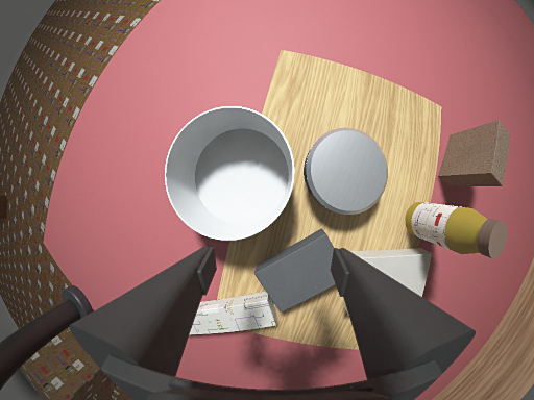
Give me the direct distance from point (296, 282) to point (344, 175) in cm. 11.6 cm
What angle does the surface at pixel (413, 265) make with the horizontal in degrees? 0 degrees
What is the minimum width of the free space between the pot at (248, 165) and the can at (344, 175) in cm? 1.3 cm
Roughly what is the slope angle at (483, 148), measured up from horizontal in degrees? 90 degrees
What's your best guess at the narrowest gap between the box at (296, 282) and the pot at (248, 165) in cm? 3.9 cm
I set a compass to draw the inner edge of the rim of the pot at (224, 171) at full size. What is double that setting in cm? 11.1 cm
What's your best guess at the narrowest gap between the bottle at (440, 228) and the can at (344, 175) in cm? 5.5 cm
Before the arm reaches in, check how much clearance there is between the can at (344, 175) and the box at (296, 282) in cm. 2.2 cm
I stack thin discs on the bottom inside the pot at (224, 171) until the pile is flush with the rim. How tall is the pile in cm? 6.1 cm
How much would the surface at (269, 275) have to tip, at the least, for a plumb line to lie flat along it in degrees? 90 degrees
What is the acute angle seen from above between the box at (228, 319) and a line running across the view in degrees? 16 degrees
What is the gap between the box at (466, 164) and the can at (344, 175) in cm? 9.7 cm
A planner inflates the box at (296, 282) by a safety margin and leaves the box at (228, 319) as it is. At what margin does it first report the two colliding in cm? 0.6 cm
